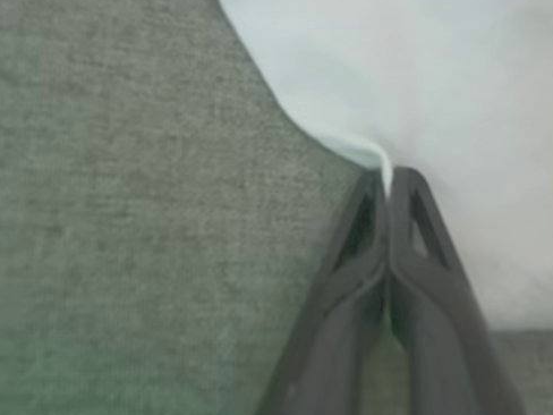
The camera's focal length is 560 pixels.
Q: What's the camera depth reading for the spot at pixel (529,332)? Round it.
A: around 10 centimeters
Q: Is the spot at pixel (189,31) at less than 3.9 centimeters from the camera?
A: nope
Q: What distance is the spot at pixel (37,394) from the camera at? Round it.
A: around 9 centimeters
Q: The spot at pixel (107,353) closer than 3.6 centimeters to the lens?
A: nope
Q: Compute the depth of the spot at pixel (504,226) in camera coordinates. Round it.
A: around 9 centimeters
Q: What depth would a depth sensor at the camera report for the spot at pixel (95,242)? Round it.
A: around 9 centimeters
